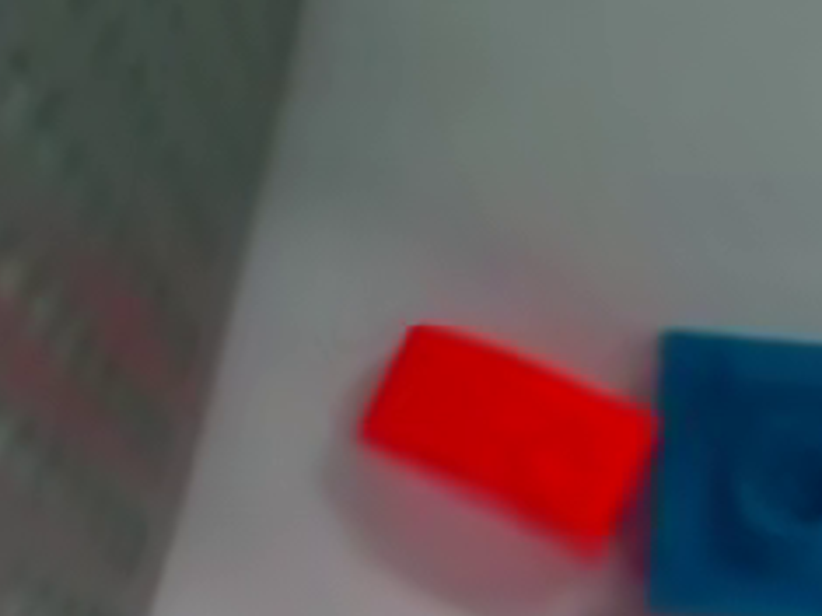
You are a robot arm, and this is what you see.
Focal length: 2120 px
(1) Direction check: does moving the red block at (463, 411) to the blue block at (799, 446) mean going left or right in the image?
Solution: right
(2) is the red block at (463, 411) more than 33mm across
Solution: no
